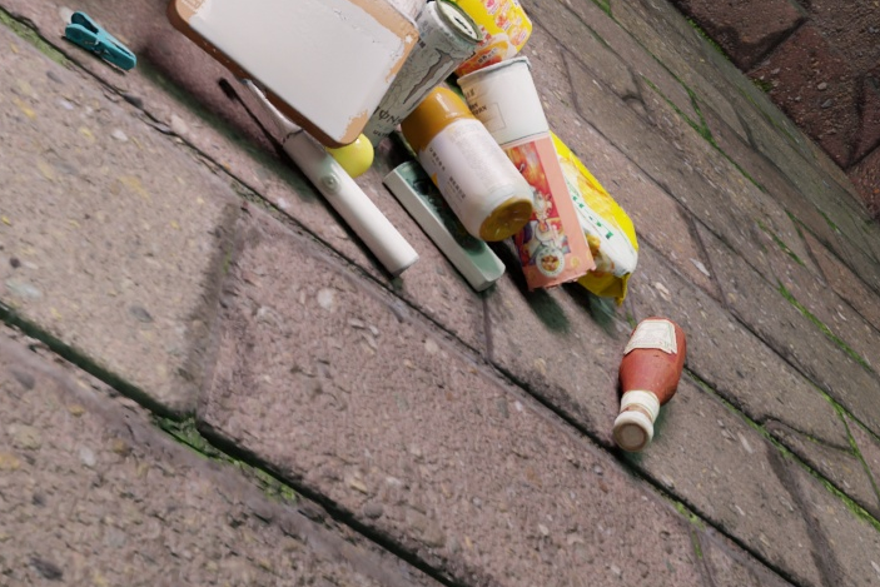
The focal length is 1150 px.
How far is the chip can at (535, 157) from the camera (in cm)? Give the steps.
Edge pixels: (491, 65), (564, 283)
Real size across the view ≈ 22.0 cm
Size in the image = √((564 − 491)² + (283 − 65)²) = 230 px
Depth = focal length × real size ÷ size in the image = 1150 × 22.0 ÷ 230 = 110.0 cm
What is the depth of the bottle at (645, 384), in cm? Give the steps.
Edge pixels: (664, 318), (628, 451)
Real size across the view ≈ 13.0 cm
Size in the image = √((664 − 628)² + (451 − 318)²) = 138 px
Depth = focal length × real size ÷ size in the image = 1150 × 13.0 ÷ 138 = 108.3 cm
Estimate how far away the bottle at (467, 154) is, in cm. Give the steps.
Edge pixels: (419, 103), (518, 232)
Real size across the view ≈ 14.9 cm
Size in the image = √((518 − 419)² + (232 − 103)²) = 163 px
Depth = focal length × real size ÷ size in the image = 1150 × 14.9 ÷ 163 = 105.1 cm
